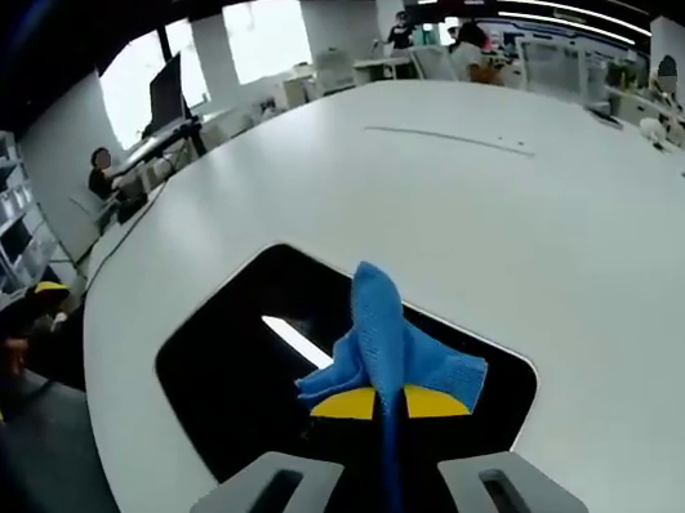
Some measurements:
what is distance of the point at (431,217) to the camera about 22.3 centimeters
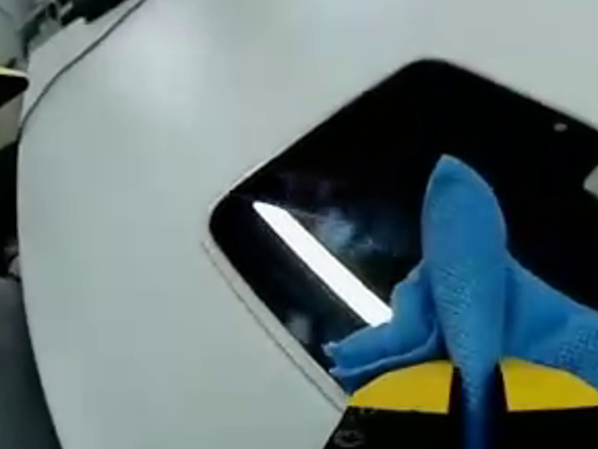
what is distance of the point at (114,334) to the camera about 18.7 centimeters
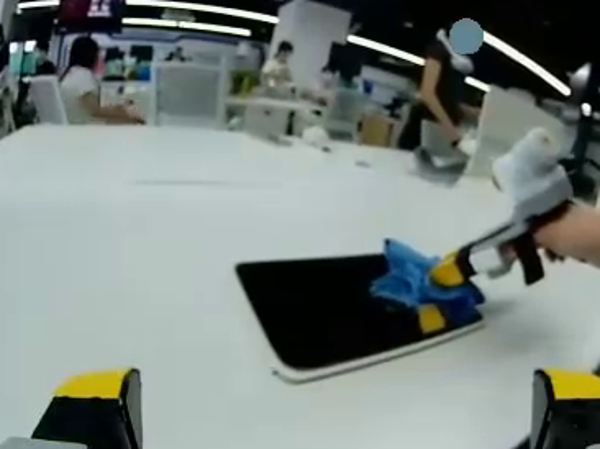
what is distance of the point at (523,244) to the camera about 27.1 centimeters
